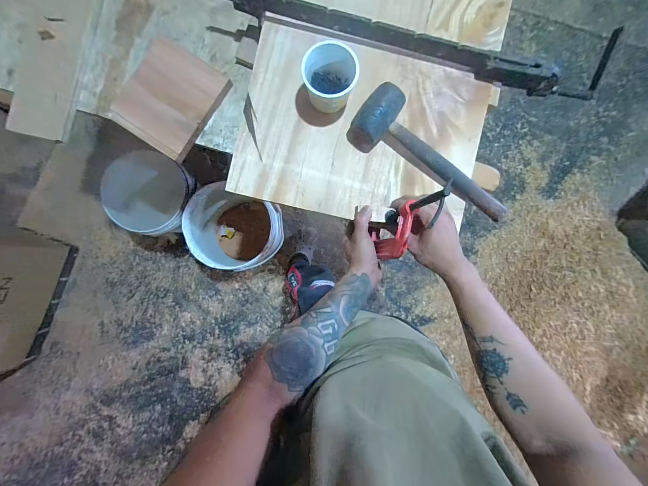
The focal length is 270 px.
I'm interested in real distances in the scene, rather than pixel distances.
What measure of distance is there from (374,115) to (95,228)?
1.457 meters

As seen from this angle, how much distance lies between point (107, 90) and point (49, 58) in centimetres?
12.5

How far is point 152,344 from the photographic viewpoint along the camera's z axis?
132.1 cm

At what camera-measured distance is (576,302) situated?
1244 mm

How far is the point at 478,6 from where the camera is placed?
1.760 feet

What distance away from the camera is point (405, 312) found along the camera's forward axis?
135.8 centimetres

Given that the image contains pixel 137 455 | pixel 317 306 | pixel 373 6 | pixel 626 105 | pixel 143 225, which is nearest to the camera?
pixel 317 306

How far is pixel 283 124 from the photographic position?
0.534 meters

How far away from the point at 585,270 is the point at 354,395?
58.71 inches

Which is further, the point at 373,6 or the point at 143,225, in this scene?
the point at 143,225

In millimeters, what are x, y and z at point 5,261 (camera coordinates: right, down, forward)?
(-1291, 74, 1110)

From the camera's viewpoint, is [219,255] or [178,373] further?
[178,373]

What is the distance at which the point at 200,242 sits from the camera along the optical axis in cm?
109.9

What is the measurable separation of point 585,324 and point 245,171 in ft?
5.177

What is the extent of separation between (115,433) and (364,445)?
161.5 centimetres

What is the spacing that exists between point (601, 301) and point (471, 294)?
131.1 centimetres

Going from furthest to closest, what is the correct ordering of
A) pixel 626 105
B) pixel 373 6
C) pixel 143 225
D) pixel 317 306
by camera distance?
1. pixel 626 105
2. pixel 143 225
3. pixel 373 6
4. pixel 317 306

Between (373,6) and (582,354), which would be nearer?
(373,6)

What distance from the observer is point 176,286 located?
4.423 ft

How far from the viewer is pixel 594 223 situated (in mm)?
1350

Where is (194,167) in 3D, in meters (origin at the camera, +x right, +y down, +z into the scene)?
(-0.489, -0.287, 1.035)

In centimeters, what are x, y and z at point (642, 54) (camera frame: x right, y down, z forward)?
(153.9, -91.0, 132.9)

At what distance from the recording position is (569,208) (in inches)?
54.16
